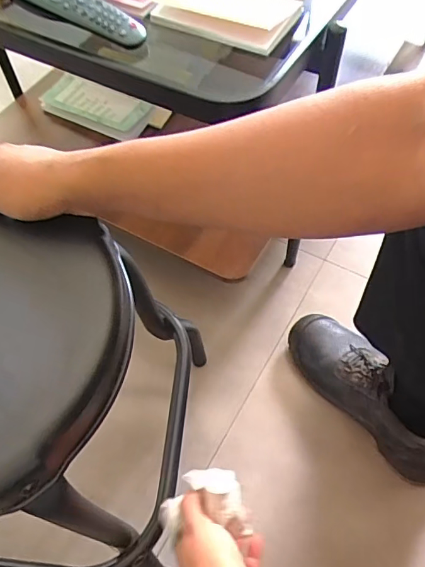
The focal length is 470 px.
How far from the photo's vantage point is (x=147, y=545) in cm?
47.6

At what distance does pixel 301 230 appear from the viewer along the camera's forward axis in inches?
13.74

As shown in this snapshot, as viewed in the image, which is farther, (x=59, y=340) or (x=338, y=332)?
(x=338, y=332)

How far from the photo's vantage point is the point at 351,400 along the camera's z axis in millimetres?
677

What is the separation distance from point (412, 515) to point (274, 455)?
209mm

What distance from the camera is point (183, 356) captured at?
1.930ft

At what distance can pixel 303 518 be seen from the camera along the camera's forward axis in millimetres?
667

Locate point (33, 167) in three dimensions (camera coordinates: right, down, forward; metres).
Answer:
(-0.134, -0.087, 0.353)

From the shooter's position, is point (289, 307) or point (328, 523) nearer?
point (328, 523)

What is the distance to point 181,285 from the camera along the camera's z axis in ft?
2.775

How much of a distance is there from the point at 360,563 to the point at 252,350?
0.348 meters

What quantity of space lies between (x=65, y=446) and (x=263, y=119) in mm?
258

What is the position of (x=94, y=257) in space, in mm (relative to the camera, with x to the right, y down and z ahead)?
(-94, -21, 371)

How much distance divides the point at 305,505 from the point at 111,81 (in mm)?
615

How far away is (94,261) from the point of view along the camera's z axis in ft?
1.212

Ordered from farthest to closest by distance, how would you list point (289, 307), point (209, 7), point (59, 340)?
point (289, 307) → point (209, 7) → point (59, 340)

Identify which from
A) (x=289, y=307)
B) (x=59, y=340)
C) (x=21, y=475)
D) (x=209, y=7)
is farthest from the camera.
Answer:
(x=289, y=307)

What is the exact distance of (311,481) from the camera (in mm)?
692

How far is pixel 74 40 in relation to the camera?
1.657 ft

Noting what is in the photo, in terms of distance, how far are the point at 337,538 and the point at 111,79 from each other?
2.163ft

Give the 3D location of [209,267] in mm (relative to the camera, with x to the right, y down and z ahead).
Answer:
(-5, -24, 703)

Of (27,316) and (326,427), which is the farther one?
(326,427)

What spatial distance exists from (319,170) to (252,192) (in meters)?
0.050
